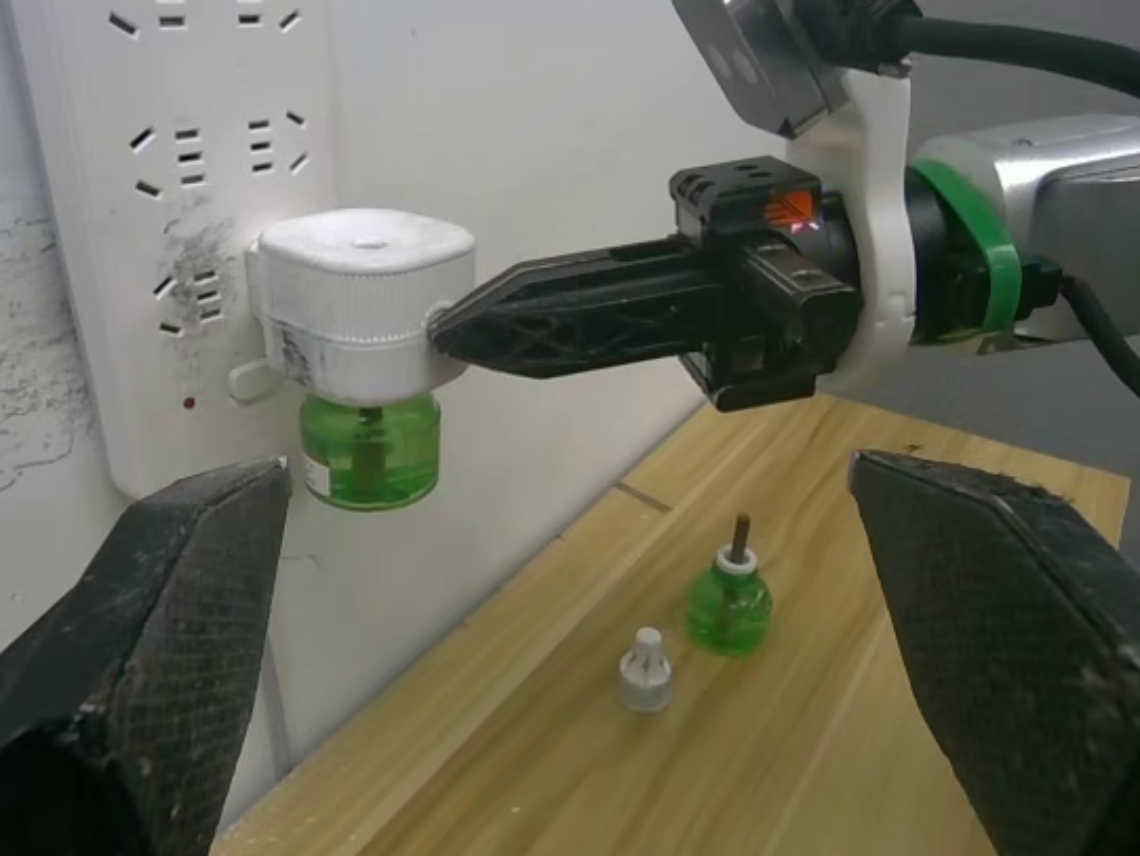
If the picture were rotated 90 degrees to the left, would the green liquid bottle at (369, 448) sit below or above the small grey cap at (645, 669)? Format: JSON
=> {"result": "below"}
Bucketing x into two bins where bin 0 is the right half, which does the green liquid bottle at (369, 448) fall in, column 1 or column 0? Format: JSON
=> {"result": "column 1"}
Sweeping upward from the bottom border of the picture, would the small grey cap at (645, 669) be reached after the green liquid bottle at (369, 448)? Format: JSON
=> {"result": "no"}
